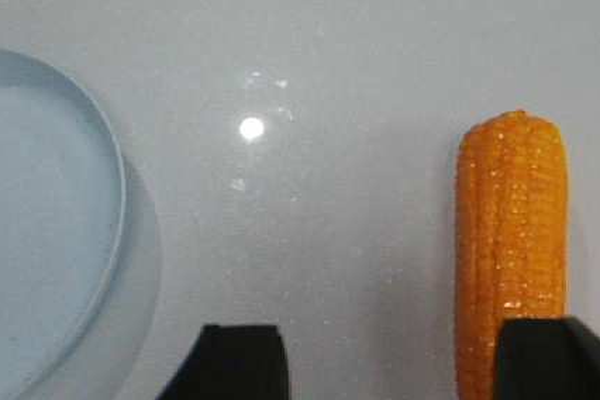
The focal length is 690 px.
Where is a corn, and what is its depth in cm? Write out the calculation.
Location: (510, 169)
Endpoints: (455, 295), (565, 297)
Apparent size = sqrt((565 - 455)^2 + (297 - 295)^2) = 110 px
Physical size ≈ 3.9 cm
Depth = focal length * physical size / apparent size = 690 * 3.9 / 110 = 24.5 cm
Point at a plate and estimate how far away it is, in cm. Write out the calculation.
Location: (28, 186)
Endpoints: (27, 57), (27, 388)
Apparent size = 388 - 57 = 331 px
Physical size ≈ 15.0 cm
Depth = focal length * physical size / apparent size = 690 * 15.0 / 331 = 31.3 cm
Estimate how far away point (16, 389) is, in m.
0.277
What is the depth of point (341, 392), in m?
0.273
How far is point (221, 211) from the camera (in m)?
0.307
